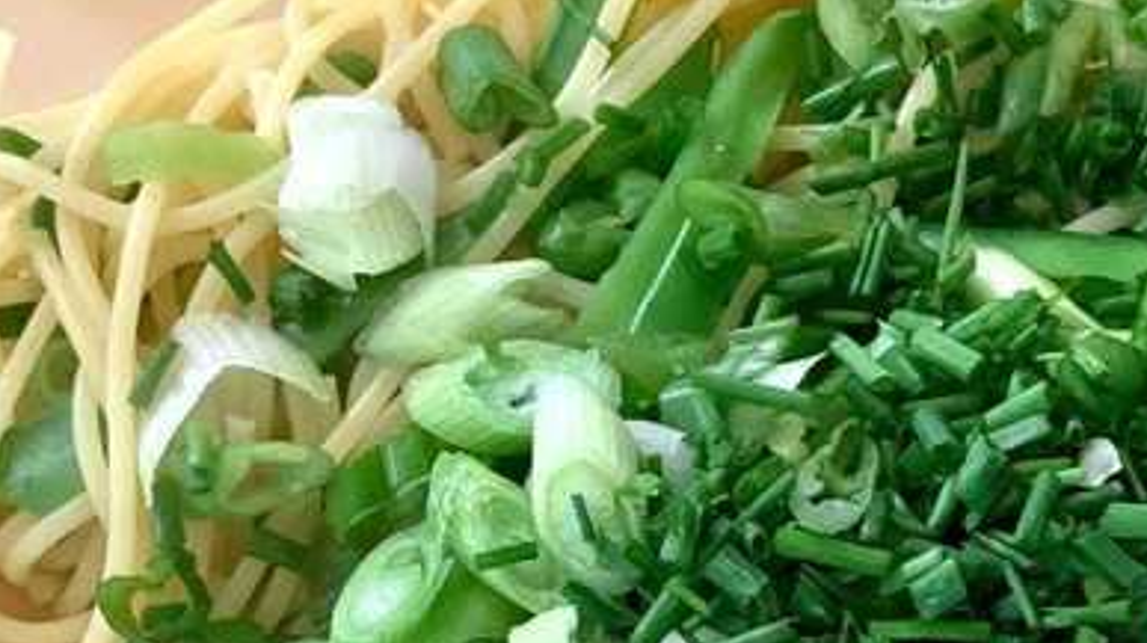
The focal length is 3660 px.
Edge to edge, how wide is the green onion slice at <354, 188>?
1.8 centimeters or so.

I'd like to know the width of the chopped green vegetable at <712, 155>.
Maybe 1.3 centimeters.

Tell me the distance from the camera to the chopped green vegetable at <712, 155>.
It's 43.2 centimeters away.

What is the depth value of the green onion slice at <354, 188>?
Close to 42.5 centimeters.

